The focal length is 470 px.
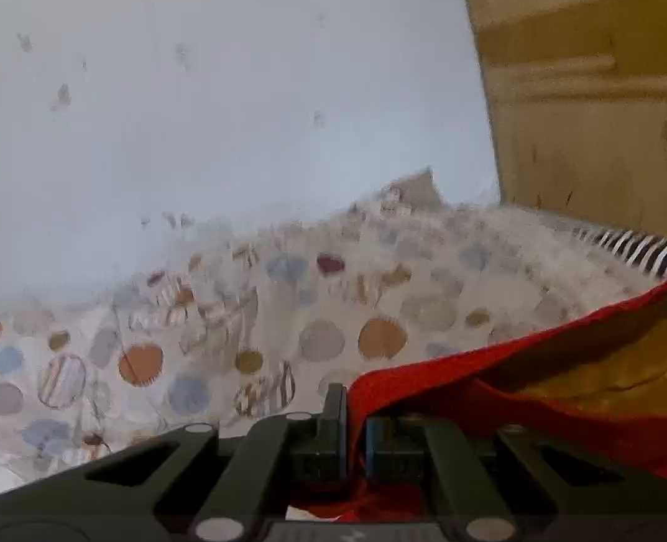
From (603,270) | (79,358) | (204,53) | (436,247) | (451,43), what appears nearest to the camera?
(79,358)

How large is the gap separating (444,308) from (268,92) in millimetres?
1021

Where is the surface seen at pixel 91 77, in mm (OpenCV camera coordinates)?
(-748, -596, 1187)

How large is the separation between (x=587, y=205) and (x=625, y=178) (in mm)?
186

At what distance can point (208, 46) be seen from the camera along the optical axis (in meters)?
1.260

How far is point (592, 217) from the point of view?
3.842 ft

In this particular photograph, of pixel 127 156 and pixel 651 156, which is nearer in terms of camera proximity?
pixel 651 156

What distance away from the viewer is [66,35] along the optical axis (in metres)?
1.129

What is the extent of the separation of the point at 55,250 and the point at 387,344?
4.001ft

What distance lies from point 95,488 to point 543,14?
4.651 ft

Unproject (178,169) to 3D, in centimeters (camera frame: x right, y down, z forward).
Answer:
(-47.3, -31.0, 133.1)

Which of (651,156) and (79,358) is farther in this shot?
(651,156)

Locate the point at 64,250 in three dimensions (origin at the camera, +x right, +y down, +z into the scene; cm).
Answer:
(-85.9, -7.0, 129.3)

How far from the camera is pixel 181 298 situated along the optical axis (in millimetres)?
724

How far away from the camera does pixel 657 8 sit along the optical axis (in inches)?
27.64

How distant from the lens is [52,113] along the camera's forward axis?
118.0 centimetres

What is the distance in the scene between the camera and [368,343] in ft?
1.794

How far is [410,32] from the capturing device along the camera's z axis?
4.565 ft

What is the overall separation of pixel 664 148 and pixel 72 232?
1.655 meters

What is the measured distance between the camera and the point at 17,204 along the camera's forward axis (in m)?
1.214

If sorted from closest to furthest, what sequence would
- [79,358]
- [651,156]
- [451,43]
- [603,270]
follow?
[79,358]
[603,270]
[651,156]
[451,43]

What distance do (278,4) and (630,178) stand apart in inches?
45.03

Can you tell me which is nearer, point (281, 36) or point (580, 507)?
point (580, 507)
